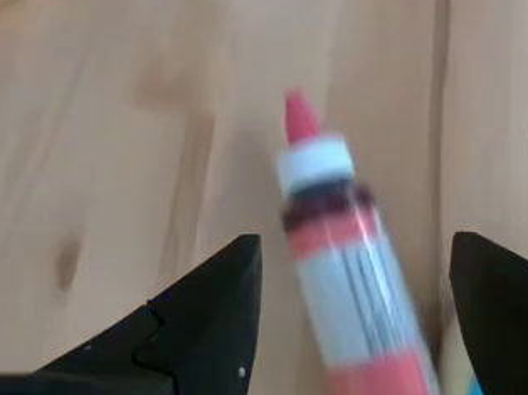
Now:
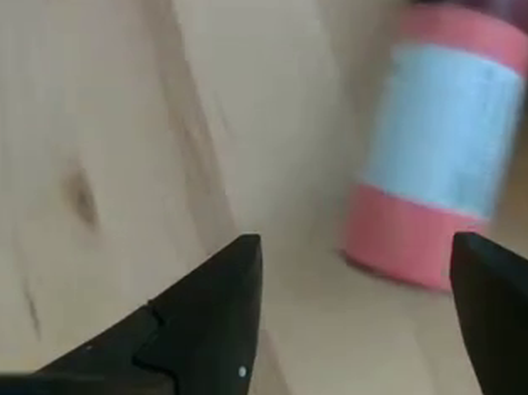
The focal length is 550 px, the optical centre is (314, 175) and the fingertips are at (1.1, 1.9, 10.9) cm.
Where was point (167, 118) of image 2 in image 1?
[165, 231]
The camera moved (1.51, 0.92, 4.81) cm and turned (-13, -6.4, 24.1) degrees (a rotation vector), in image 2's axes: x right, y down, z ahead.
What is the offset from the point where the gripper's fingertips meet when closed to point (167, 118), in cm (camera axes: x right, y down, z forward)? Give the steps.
Same point in image 1: (165, 231)
Lens distortion: small
Corrected for the turn = (165, 231) rotated by (13, 6.4, -24.1) degrees = (238, 151)
Disparity in x = 238 − 167 = 71 px
Pixels from centre = 238 − 314 = -76 px
Depth = (focal length × move right − pixels from centre × move ahead) ÷ disparity = (550 × 1.51 − (-76) × 4.81) ÷ 71 = (830.5 − (-365.56)) ÷ 71 = 1196.06 ÷ 71 = 16.8 cm
Right of the camera = (x − centre x) × depth ÷ focal length = (167 − 314) × 16.8 ÷ 550 = -4.5 cm
Down from the camera = (y − centre y) × depth ÷ focal length = (118 − 175) × 16.8 ÷ 550 = -1.7 cm
Offset = (right, down, depth) − fingertips = (-4.5, -1.7, 16.8) − (1.1, 1.9, 10.9) = (-5.6, -3.6, 5.9) cm
Would the fingertips close on that exact spot? no
